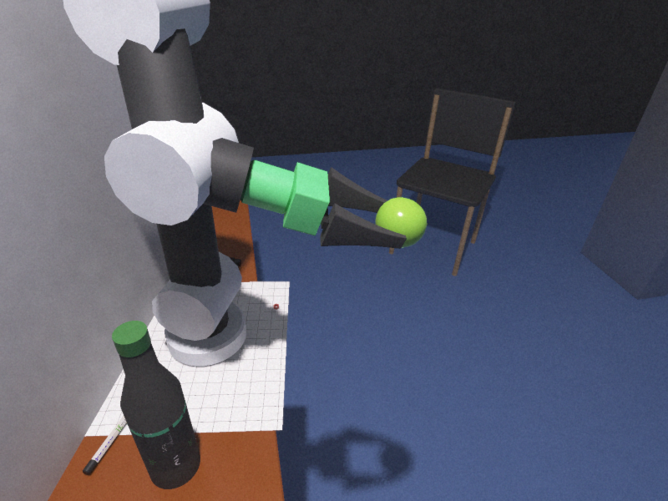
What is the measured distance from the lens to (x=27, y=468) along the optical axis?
445 millimetres

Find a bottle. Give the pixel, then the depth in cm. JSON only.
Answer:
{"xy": [155, 410], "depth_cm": 41.6}

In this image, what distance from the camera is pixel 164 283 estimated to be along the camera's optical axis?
0.762m

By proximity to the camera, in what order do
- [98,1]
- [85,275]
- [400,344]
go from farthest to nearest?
[400,344], [85,275], [98,1]

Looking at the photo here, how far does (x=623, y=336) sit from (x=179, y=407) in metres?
2.172

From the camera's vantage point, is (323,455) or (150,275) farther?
(323,455)

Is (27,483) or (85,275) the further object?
(85,275)

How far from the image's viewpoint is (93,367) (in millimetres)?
554

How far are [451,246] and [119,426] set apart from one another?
2239 millimetres

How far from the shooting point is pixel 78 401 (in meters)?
0.526

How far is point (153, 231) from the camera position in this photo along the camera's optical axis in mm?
704

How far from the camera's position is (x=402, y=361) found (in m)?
1.804

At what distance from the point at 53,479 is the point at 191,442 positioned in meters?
0.168

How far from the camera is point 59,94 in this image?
0.460 metres

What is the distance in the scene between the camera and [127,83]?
39.9 centimetres

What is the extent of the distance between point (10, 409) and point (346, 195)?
414 millimetres

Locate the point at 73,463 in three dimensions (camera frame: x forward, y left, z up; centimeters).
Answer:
(51.6, 31.9, -26.1)

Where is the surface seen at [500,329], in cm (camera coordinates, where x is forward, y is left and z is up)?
(198.1, -78.6, -37.2)
